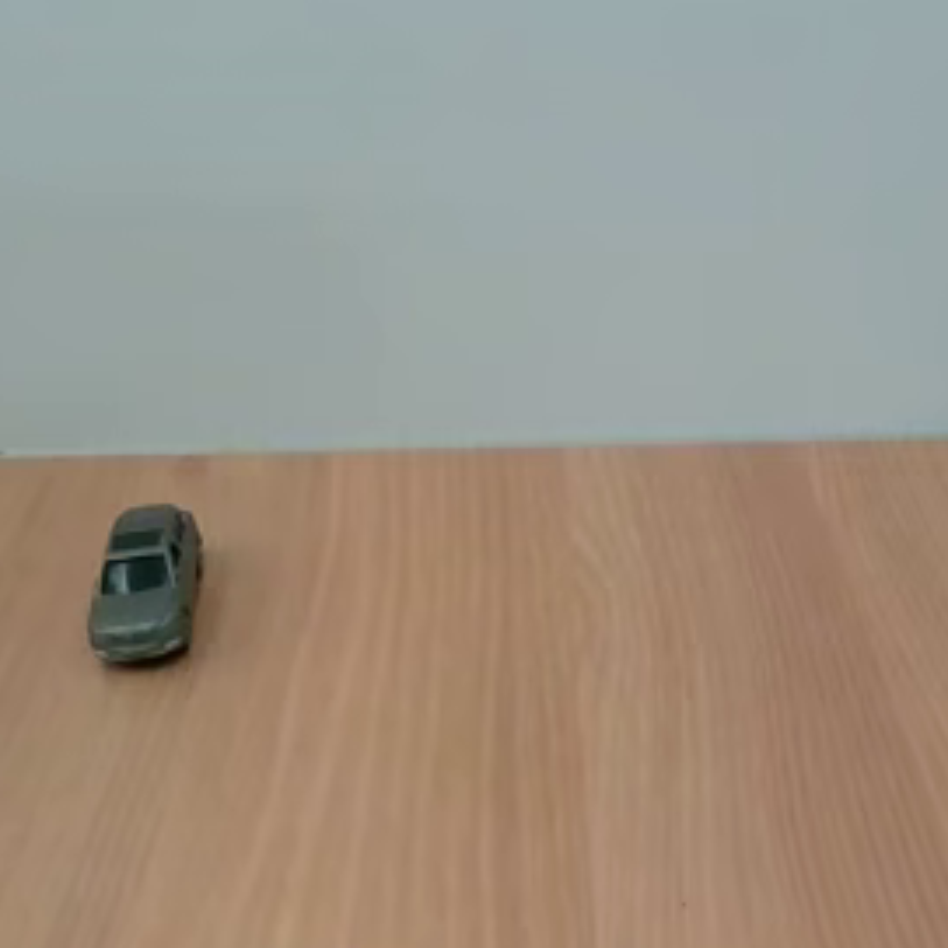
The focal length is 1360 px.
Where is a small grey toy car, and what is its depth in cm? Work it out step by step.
Position in the image: (152, 571)
Endpoints: (98, 577), (199, 593)
Size in the image = sqrt((199 - 98)^2 + (593 - 577)^2) = 102 px
Actual size ≈ 2.8 cm
Distance = focal length * actual size / size in the image = 1360 * 2.8 / 102 = 37.3 cm
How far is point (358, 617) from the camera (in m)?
0.398
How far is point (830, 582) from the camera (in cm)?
41.1
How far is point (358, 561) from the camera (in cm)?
42.4
